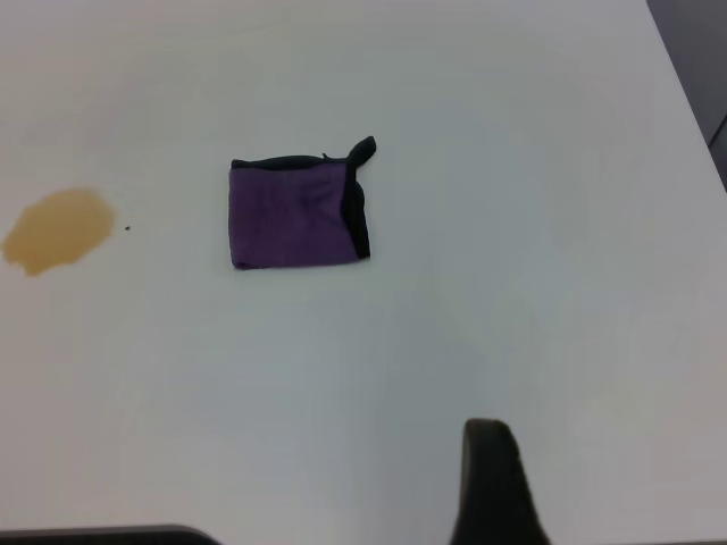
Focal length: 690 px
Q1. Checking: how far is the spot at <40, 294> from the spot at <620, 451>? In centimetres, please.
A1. In the real scene, the spot at <40, 294> and the spot at <620, 451> are separated by 44.6 cm, point to point.

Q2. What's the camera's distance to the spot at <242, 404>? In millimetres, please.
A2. The camera is separated from the spot at <242, 404> by 493 mm.

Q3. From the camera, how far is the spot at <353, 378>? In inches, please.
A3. Relative to the camera, the spot at <353, 378> sits at a depth of 19.7 in.

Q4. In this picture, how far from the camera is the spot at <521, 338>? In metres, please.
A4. From the viewpoint of this photo, the spot at <521, 338> is 0.516 m away.

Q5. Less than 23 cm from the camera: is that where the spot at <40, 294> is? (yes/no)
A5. no

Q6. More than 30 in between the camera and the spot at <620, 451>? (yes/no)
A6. no

